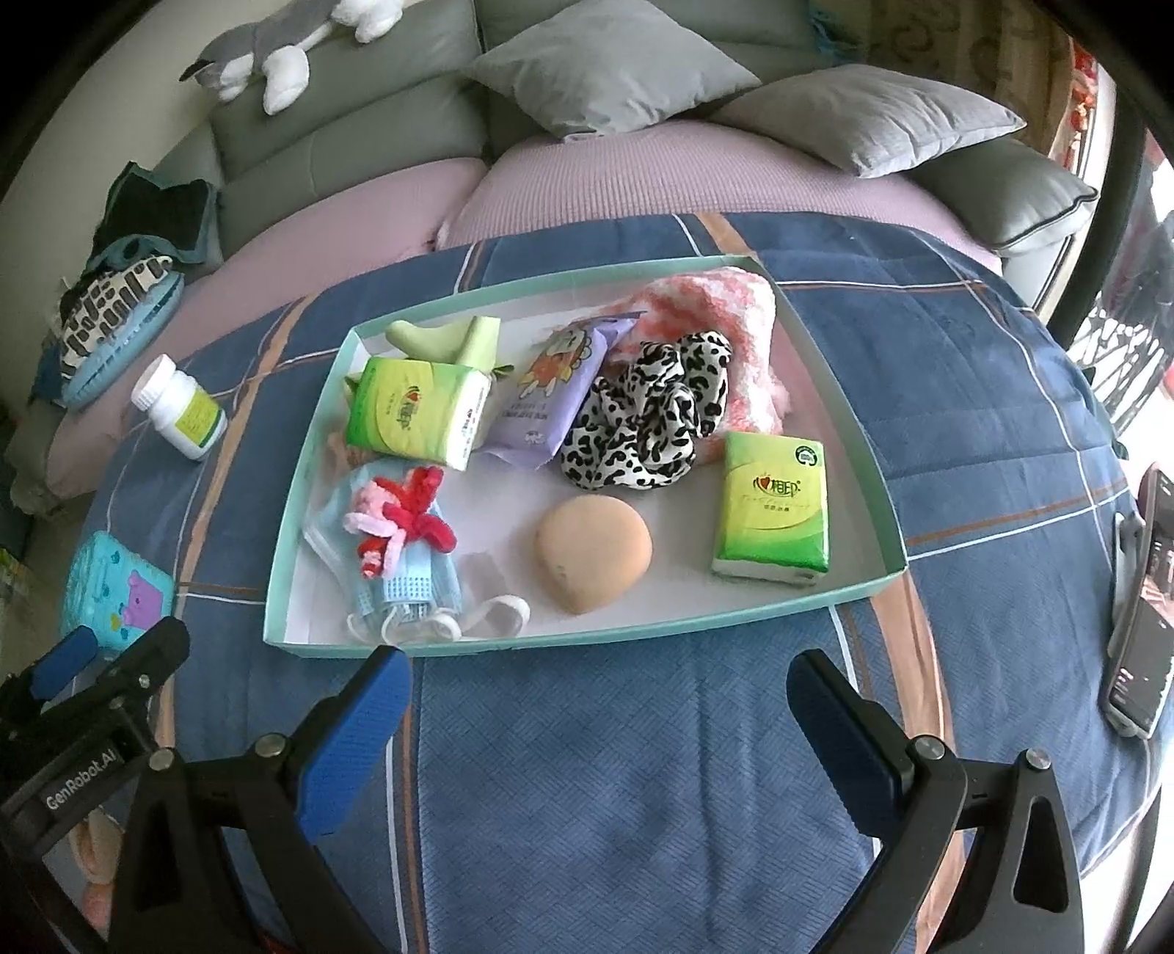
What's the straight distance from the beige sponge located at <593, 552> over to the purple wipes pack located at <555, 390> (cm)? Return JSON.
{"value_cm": 7.8}
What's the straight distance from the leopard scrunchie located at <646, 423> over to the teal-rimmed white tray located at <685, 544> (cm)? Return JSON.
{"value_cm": 5.6}
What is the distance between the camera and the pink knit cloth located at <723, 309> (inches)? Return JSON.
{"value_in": 7.6}
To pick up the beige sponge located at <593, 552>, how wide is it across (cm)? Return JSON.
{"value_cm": 4.7}
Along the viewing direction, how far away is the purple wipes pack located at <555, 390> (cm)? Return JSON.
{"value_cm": 20.3}
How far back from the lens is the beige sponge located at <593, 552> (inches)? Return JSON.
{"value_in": 7.2}
